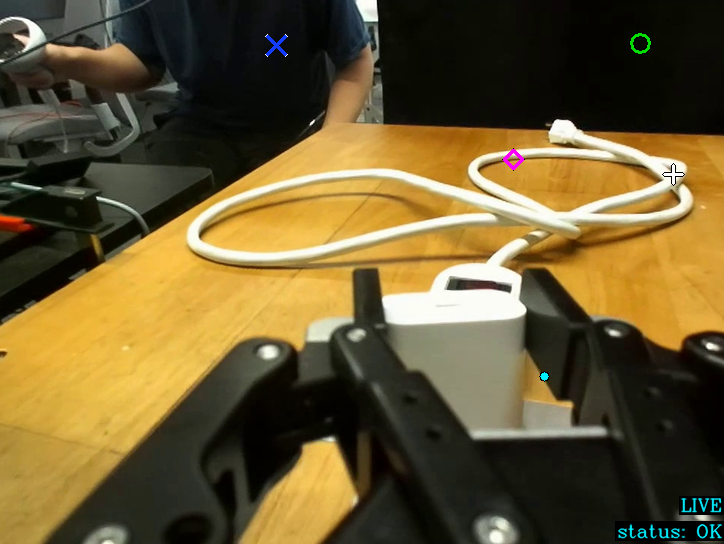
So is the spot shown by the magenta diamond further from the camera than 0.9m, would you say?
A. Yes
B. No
B
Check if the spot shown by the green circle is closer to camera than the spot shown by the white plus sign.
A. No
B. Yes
A
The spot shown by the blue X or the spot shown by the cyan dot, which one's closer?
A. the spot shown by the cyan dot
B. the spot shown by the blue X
A
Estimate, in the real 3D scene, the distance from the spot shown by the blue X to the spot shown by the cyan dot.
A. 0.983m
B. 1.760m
A
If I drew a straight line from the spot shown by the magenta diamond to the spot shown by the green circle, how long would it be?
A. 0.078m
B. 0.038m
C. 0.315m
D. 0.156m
C
